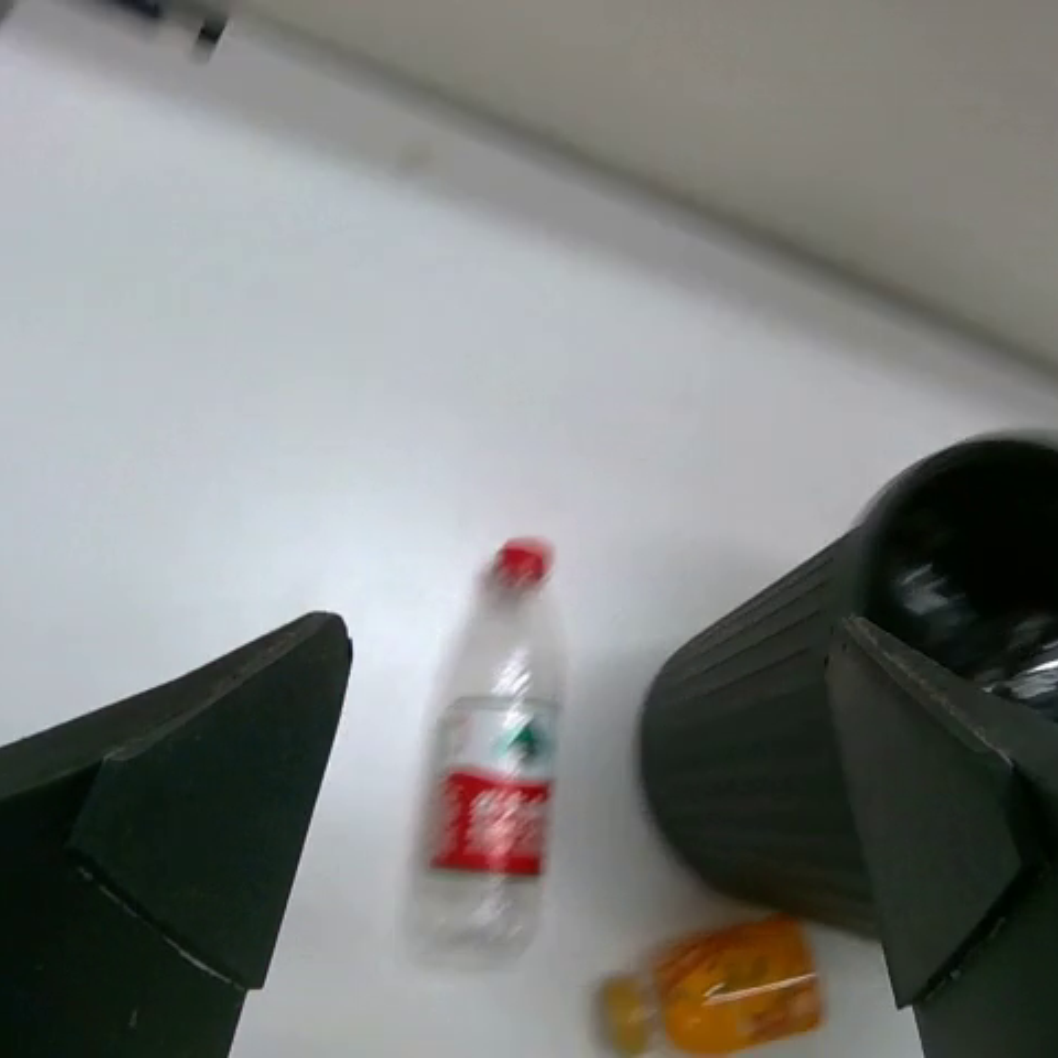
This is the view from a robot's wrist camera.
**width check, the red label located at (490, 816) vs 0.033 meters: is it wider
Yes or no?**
Yes.

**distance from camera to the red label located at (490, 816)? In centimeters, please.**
45.3

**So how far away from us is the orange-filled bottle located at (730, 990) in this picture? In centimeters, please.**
47.2

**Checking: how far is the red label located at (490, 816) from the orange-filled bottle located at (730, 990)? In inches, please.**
6.5

